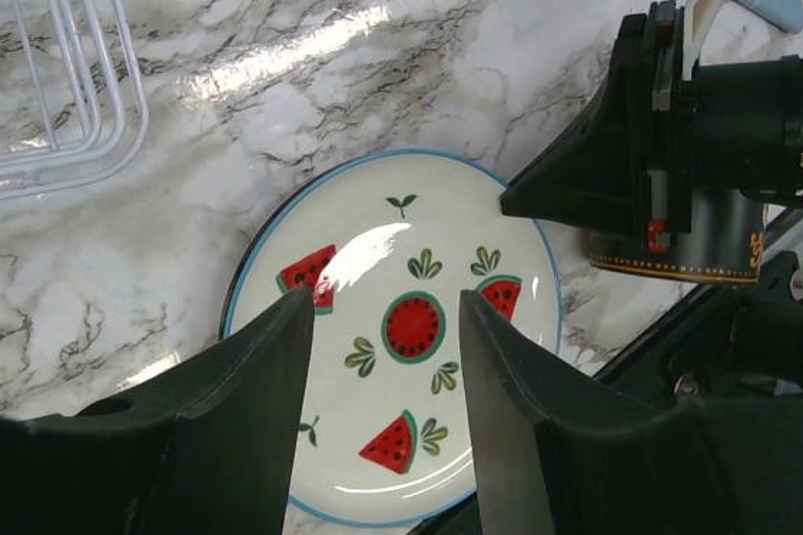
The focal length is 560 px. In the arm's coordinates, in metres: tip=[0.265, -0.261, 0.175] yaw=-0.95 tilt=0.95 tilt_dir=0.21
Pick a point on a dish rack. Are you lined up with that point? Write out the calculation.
Dish rack: at (47, 105)
Going straight down, the gripper lands at: (253, 264)
Offset right in the image: about -0.085 m
Offset up in the image: about 0.072 m
Image right, in the arm's axes = (cos(yaw), sin(yaw)) = (cos(-0.95), sin(-0.95)) = (0.582, -0.813)
Image up, in the arm's axes = (-sin(yaw), cos(yaw)) = (0.813, 0.582)
Move = offset right * image right + offset up * image up = -0.085 * (0.582, -0.813) + 0.072 * (0.813, 0.582) = (0.009, 0.111) m
Goal = tip + move = (0.265, -0.261) + (0.009, 0.111) = (0.274, -0.150) m
Length of the move = sqrt(0.009^2 + 0.111^2) = 0.111 m
Lined up (within 0.02 m)? 0.111 >= 0.02, so no
